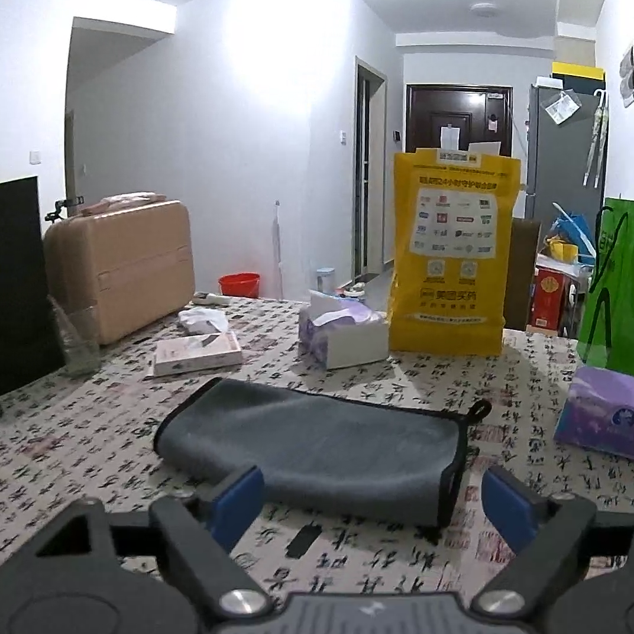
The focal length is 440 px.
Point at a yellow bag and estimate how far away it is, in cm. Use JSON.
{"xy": [453, 197], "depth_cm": 54.5}
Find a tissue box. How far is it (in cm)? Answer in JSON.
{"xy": [617, 413], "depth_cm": 40.4}
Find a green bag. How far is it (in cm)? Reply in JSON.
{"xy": [627, 323], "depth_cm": 52.2}
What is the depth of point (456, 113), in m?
4.162
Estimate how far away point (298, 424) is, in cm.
45.5
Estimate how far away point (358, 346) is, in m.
0.620
